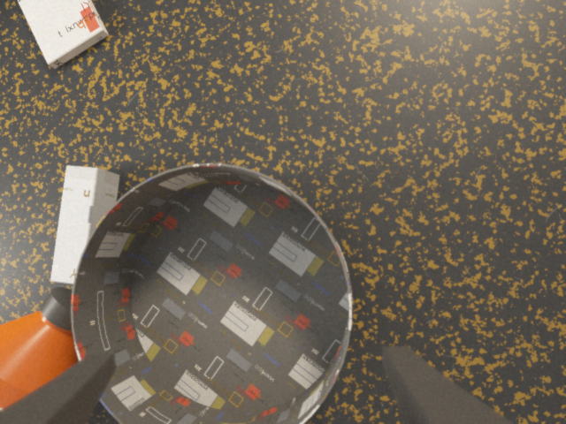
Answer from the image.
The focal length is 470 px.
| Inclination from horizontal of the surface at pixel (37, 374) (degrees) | 52 |
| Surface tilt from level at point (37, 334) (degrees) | 35 |
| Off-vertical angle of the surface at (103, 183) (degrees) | 0 |
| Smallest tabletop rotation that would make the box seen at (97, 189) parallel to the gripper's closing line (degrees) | 82 |
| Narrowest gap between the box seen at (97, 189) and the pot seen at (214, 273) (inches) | 0.8 |
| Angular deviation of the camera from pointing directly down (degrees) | 11 |
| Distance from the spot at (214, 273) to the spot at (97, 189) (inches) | 3.9 |
